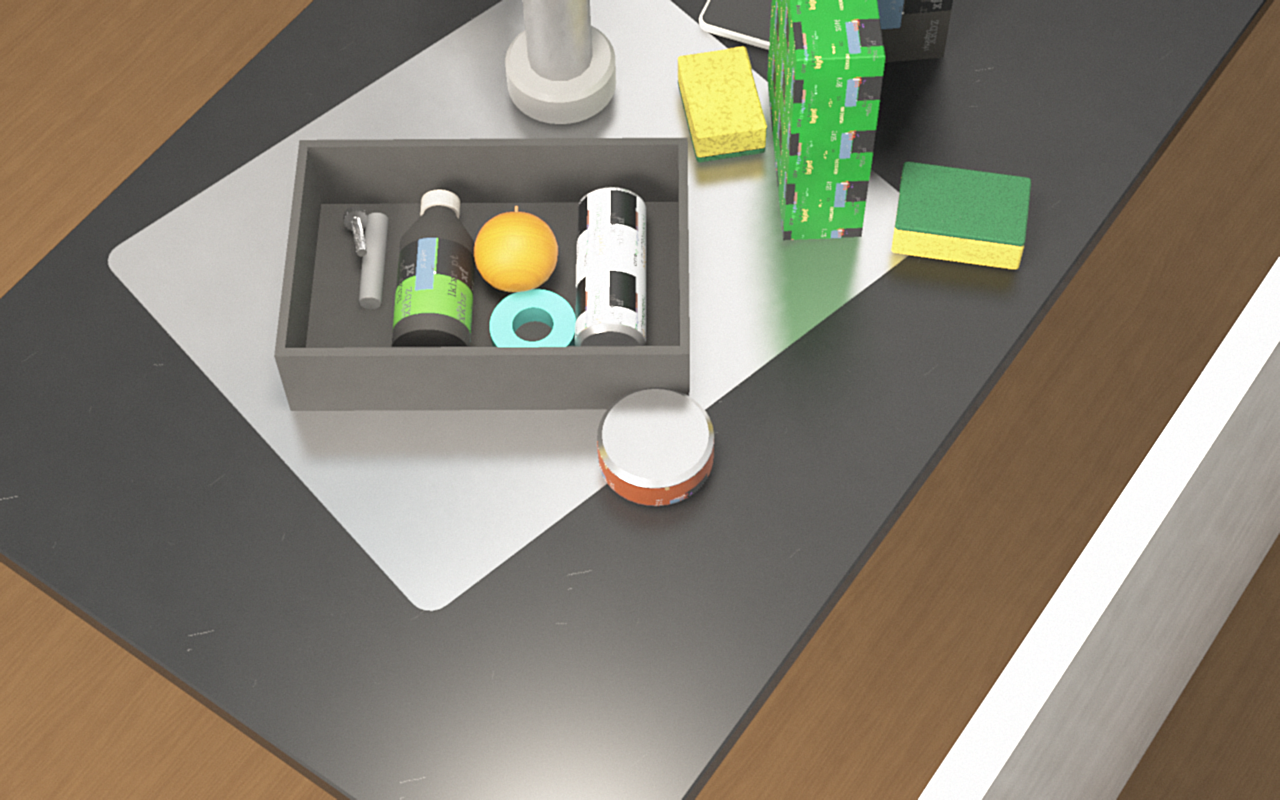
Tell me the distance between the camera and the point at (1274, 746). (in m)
Roughly 2.12 metres from the viewpoint.
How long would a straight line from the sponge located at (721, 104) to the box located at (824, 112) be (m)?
That's roughly 0.18 metres.
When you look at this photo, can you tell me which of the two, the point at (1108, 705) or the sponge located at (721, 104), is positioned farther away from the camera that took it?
The sponge located at (721, 104) is more distant.
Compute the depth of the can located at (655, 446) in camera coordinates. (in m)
The depth is 1.49 metres.
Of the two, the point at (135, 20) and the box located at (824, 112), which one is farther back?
It would be the point at (135, 20).
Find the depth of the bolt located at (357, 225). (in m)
The camera is 1.60 metres from the bolt located at (357, 225).
